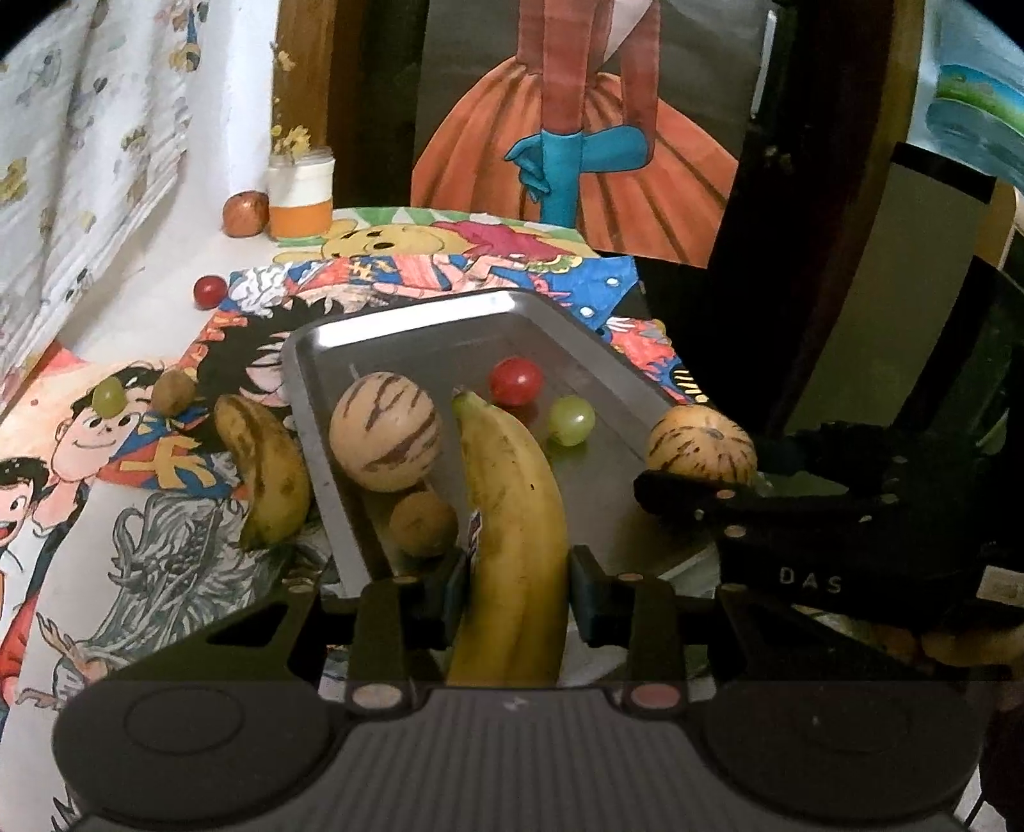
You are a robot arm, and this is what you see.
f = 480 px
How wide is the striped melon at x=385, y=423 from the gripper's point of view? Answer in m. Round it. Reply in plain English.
The physical width of the striped melon at x=385, y=423 comes out to 0.05 m.
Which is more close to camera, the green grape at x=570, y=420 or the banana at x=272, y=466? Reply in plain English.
Between the banana at x=272, y=466 and the green grape at x=570, y=420, the nearer to the camera turns out to be the banana.
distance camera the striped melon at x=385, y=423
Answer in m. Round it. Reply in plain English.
Looking through the camera, the striped melon at x=385, y=423 is about 0.19 m away.
